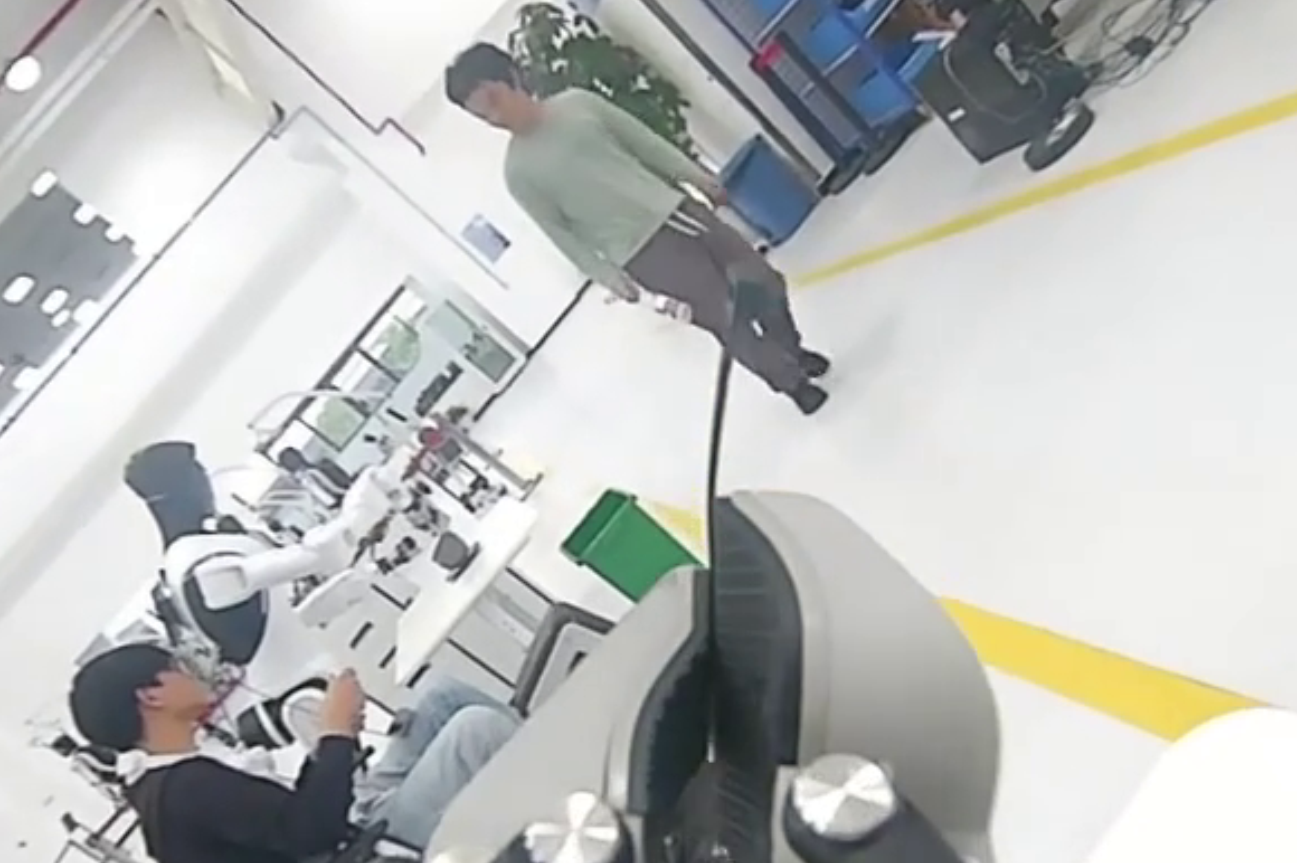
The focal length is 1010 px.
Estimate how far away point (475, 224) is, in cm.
693.3
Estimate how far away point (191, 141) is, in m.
6.545
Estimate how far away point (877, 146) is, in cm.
482.8
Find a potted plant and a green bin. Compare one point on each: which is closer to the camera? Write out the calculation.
Potted plant: pixel (564, 48), depth ≈ 511.2 cm
Green bin: pixel (613, 539), depth ≈ 263.7 cm
Compare the depths: 263.7 < 511.2
Closer: green bin
